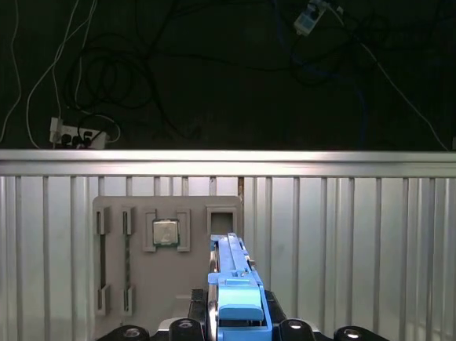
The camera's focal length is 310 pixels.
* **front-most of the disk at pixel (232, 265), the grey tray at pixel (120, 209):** the disk
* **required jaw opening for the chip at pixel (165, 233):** 3.5 centimetres
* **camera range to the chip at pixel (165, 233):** 42.1 centimetres
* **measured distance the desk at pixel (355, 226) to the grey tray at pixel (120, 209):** 33.3 centimetres
